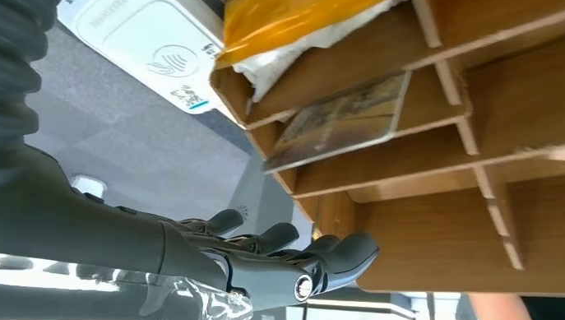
The camera is separated from the point at x=309, y=138 by 0.144m.
Weighing the point at x=356, y=87 against the point at x=322, y=147 for camera distance, the nearer is the point at x=322, y=147.
Seen from the camera, the point at x=528, y=148 lies at a depth of 0.147m.
